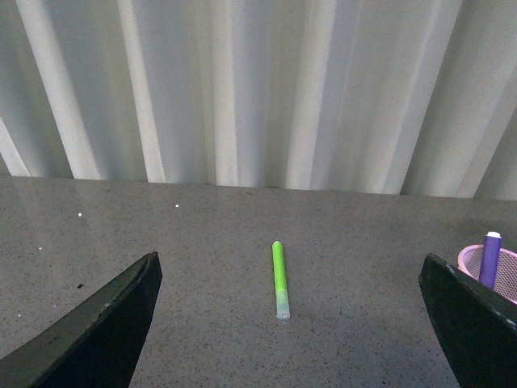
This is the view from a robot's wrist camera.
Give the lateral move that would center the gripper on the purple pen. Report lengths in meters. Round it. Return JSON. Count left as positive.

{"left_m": -0.26}

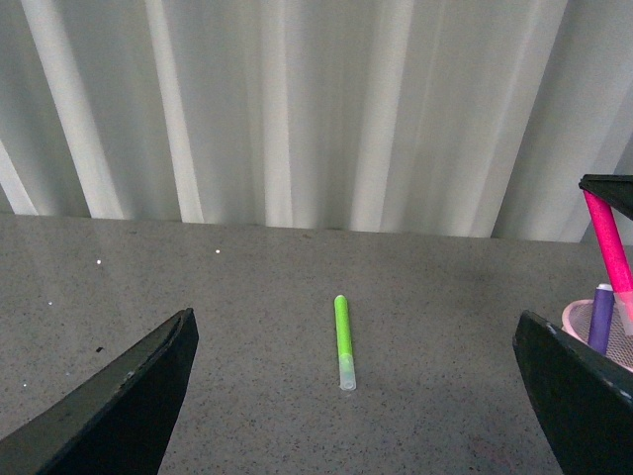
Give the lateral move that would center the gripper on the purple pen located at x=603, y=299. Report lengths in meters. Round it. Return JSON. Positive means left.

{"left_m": -0.26}

